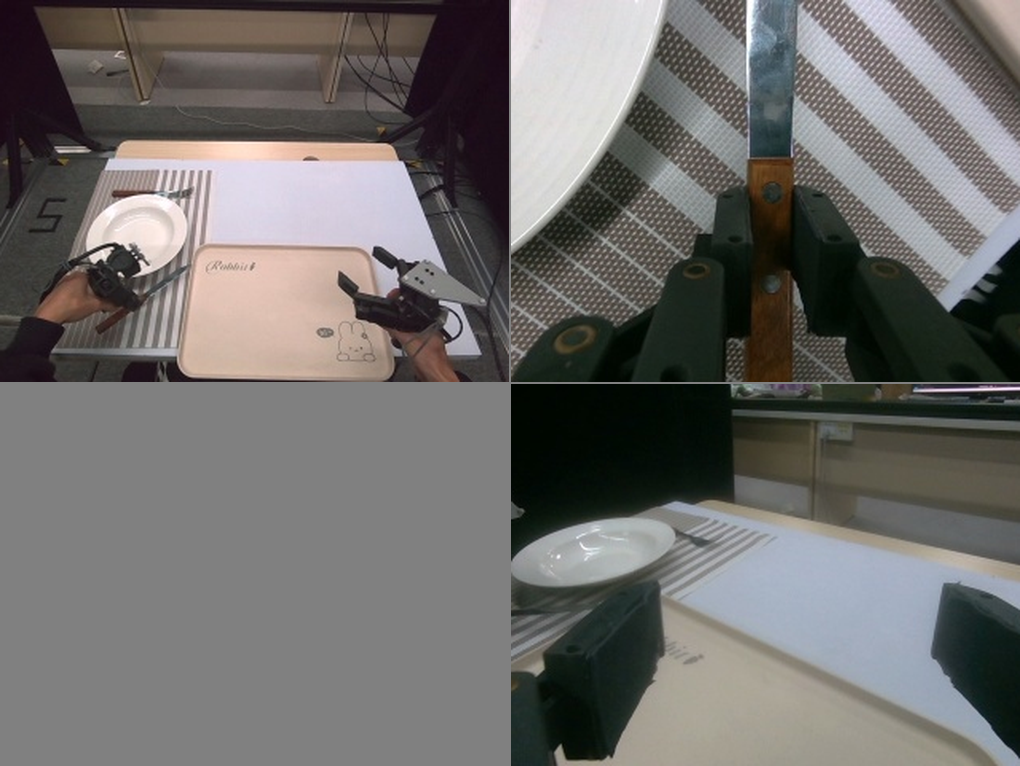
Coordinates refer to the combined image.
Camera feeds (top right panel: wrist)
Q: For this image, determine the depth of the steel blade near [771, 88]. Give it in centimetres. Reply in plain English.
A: The camera sees the steel blade near [771, 88] at a depth of 9 centimetres.
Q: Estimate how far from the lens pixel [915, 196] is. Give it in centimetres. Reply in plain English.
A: Measured from the camera, pixel [915, 196] is 14 centimetres away.
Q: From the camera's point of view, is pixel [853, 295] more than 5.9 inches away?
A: Nope
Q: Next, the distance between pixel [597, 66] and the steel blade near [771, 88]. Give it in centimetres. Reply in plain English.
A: A string stretched from pixel [597, 66] to the steel blade near [771, 88] would measure 4 centimetres.
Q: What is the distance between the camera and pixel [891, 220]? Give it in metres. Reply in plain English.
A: Along the camera's viewing axis, pixel [891, 220] is 0.14 metres out.
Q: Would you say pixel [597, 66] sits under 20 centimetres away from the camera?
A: Yep
